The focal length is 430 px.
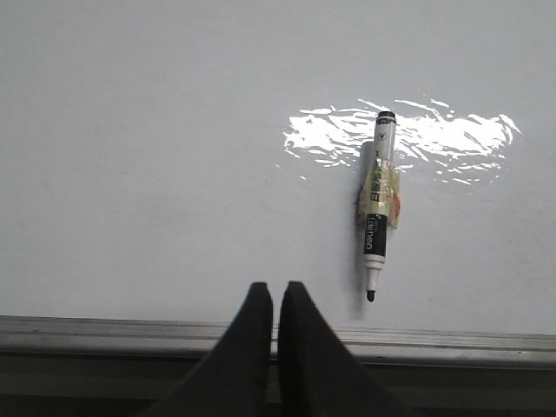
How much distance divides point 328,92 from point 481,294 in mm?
188

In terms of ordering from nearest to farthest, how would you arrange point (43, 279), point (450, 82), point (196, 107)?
point (43, 279), point (196, 107), point (450, 82)

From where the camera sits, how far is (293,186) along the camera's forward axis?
318mm

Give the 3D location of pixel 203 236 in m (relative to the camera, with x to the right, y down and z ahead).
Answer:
(-0.052, 0.032, 0.300)

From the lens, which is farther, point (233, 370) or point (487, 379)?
point (487, 379)

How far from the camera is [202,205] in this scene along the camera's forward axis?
308mm

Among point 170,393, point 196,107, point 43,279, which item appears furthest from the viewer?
point 196,107

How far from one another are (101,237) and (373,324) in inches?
7.63

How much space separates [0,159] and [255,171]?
7.15 inches

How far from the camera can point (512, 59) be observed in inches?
14.56

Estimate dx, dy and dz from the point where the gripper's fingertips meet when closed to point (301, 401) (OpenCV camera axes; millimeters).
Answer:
(4, 1, -47)

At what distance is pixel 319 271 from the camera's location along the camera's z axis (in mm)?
298

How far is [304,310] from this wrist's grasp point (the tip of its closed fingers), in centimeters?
2.3

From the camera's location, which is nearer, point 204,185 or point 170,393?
point 170,393

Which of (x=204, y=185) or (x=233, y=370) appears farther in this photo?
(x=204, y=185)

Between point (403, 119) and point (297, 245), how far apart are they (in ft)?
0.444

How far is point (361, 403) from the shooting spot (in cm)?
6.4

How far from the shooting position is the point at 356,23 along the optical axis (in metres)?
0.372

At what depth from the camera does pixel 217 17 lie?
1.192 feet

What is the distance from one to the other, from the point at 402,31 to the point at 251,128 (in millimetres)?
161

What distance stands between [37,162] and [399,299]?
27.3 centimetres

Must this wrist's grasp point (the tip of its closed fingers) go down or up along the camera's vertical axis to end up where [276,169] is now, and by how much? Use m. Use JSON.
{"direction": "up", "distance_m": 0.049}

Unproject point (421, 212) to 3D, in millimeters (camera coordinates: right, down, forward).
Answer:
(106, 16, 319)

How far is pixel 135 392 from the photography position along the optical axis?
283mm

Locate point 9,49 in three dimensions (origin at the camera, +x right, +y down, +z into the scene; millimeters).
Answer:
(-211, -111, 339)

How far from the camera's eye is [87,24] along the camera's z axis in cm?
35.1

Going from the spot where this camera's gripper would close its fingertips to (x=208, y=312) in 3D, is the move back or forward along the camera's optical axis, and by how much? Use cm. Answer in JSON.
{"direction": "forward", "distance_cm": 16.8}
